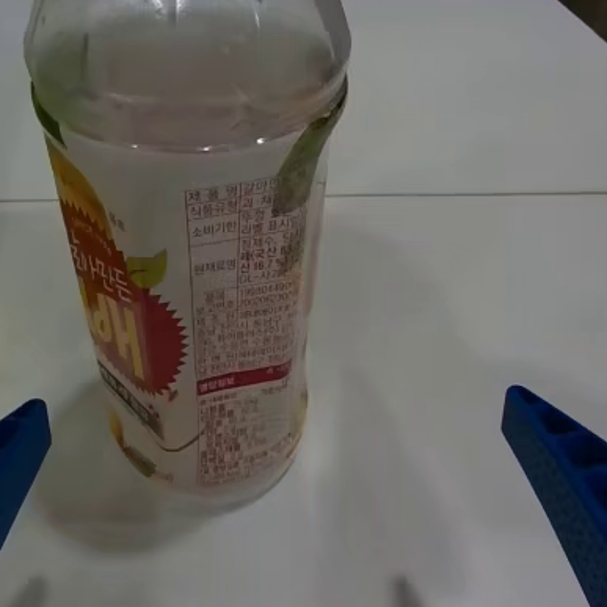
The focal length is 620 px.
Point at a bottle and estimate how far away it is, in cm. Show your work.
Pixel: (185, 156)
Edge pixels: (38, 119), (339, 119)
Size in pixels = 339 - 38 = 301 px
Real size ~ 5.9 cm
Depth = focal length * real size / size in pixels = 620 * 5.9 / 301 = 12.2 cm
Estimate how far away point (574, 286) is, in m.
0.29
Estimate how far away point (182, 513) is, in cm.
19.9
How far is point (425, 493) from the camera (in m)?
0.21
